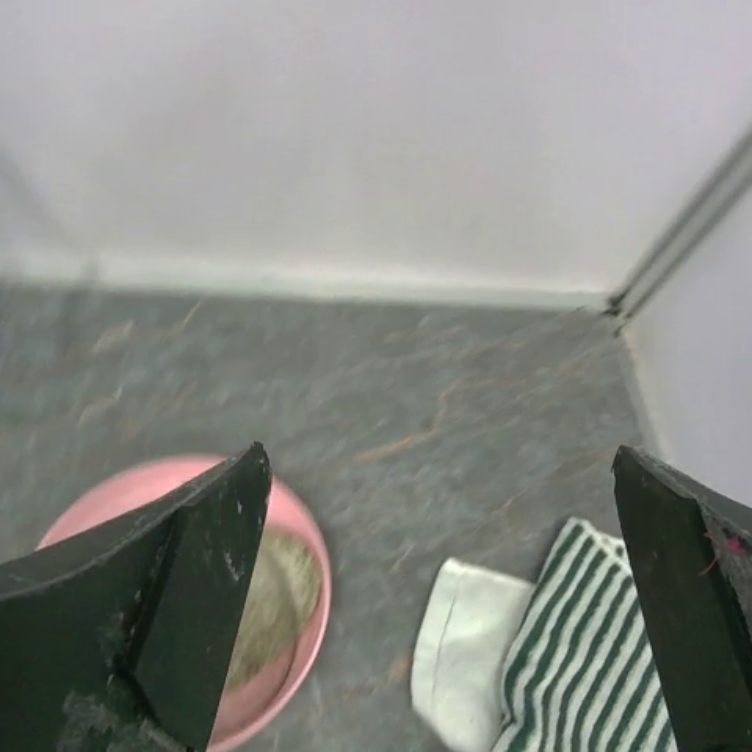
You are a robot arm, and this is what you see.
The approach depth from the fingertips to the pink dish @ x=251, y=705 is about 1.4 cm.
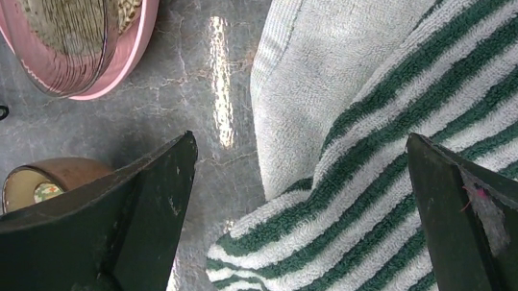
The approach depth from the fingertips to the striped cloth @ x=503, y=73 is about 2.3 cm.
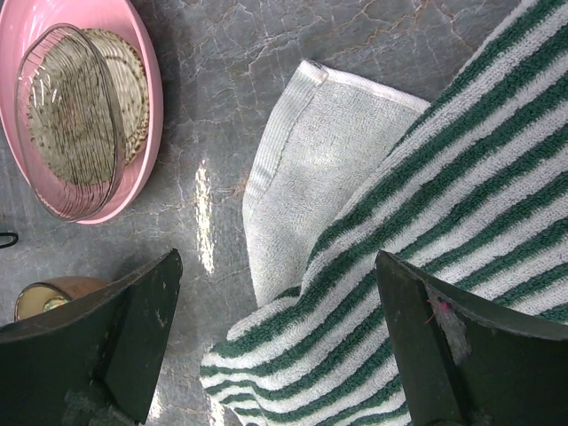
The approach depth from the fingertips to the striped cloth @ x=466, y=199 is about 2.9 cm.
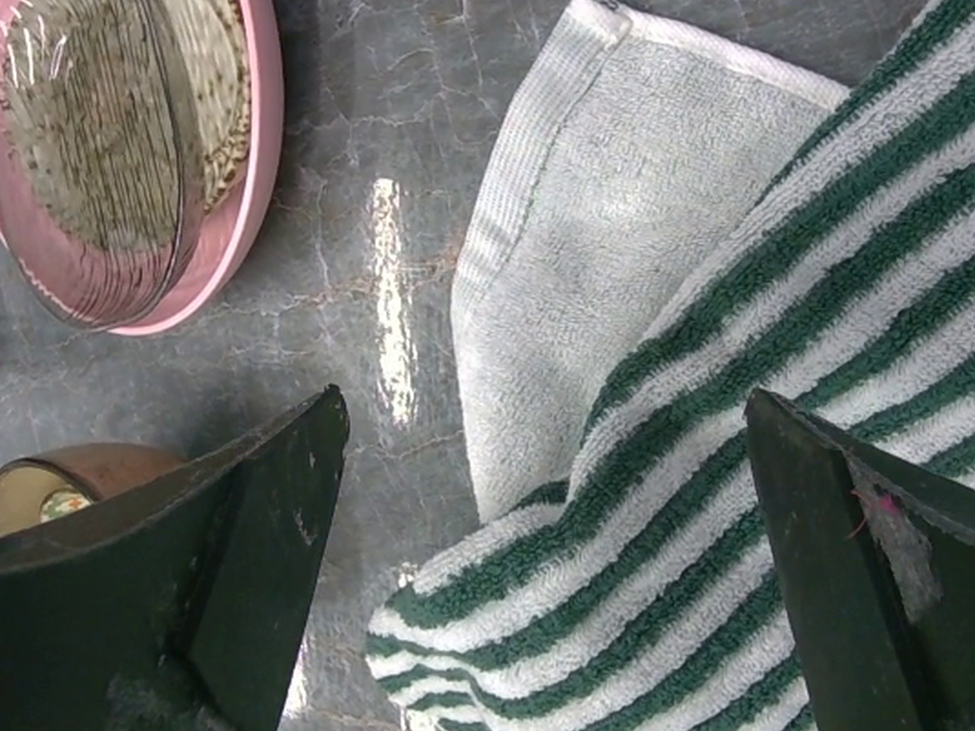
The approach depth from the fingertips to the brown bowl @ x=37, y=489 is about 5.5 cm.
